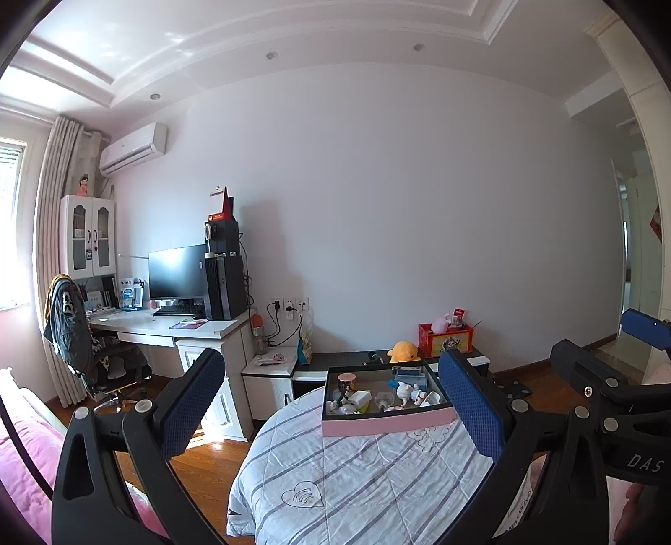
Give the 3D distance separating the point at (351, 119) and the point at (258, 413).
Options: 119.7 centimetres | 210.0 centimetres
210.0 centimetres
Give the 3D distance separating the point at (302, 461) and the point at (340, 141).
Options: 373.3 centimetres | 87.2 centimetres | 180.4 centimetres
180.4 centimetres
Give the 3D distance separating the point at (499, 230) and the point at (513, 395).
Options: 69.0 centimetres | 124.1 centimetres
124.1 centimetres
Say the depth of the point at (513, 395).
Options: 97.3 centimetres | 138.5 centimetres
138.5 centimetres
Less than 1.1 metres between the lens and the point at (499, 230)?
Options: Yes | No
No
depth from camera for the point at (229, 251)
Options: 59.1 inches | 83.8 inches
59.1 inches
